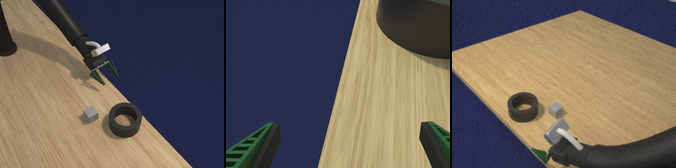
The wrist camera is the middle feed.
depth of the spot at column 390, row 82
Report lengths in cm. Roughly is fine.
18 cm
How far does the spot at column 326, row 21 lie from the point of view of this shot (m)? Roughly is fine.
1.47 m
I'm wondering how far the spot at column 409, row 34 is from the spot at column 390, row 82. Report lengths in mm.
46 mm
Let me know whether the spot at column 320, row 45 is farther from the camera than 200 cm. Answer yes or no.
no
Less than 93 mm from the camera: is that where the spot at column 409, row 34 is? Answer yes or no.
no
